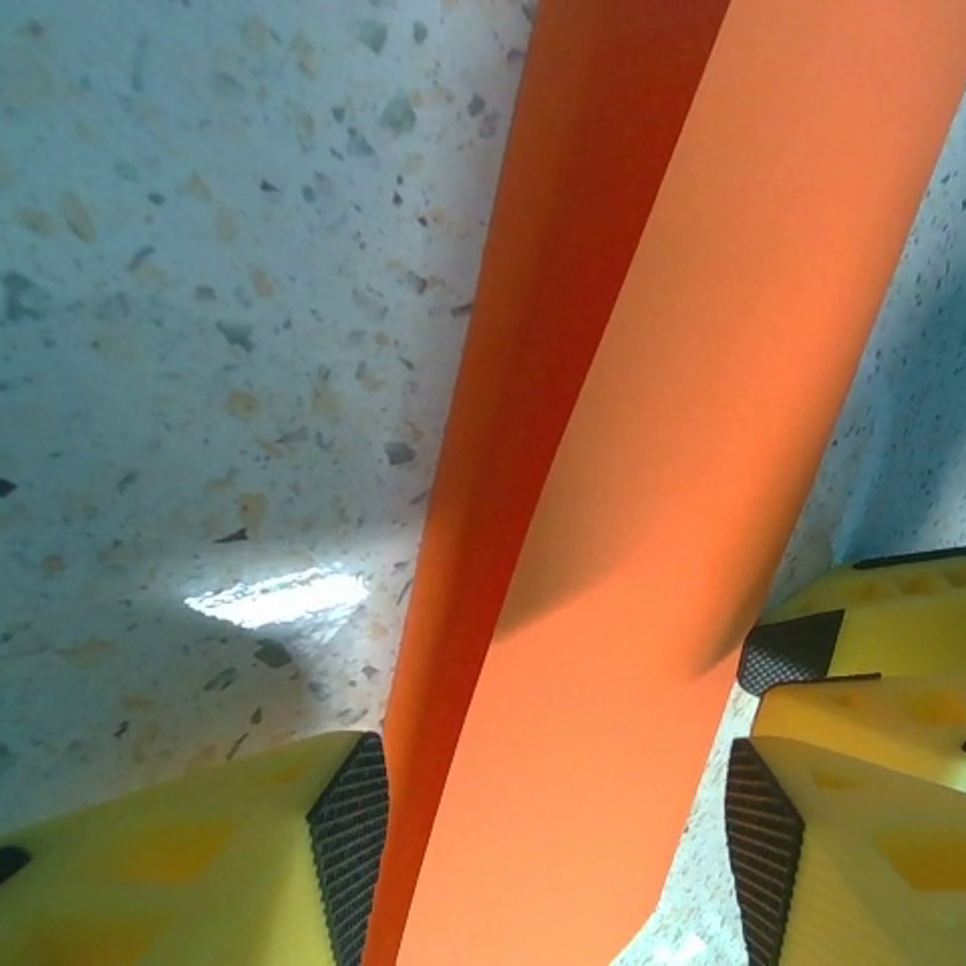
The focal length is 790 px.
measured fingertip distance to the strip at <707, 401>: 0.057 metres
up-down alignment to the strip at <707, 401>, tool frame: up 0.031 metres
